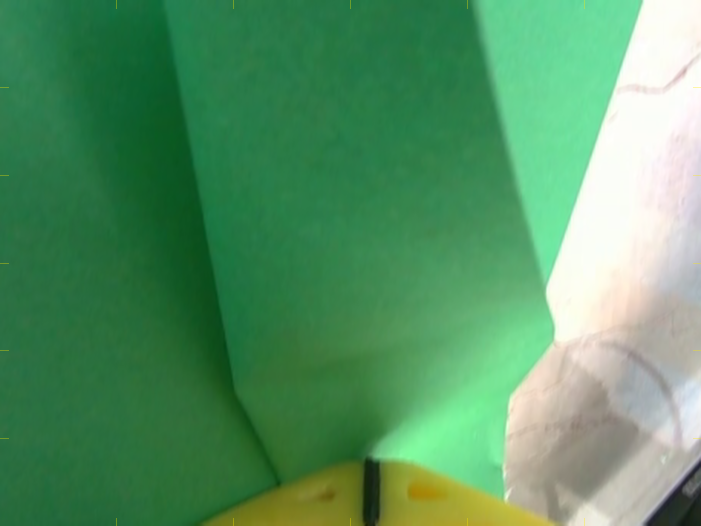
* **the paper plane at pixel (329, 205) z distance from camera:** 65 millimeters
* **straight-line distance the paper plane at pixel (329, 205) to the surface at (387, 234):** 9 millimeters
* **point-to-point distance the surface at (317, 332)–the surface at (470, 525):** 29 millimeters
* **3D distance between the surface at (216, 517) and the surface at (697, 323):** 186 millimeters
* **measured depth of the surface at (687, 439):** 293 millimeters
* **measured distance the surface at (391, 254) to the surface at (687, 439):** 289 millimeters
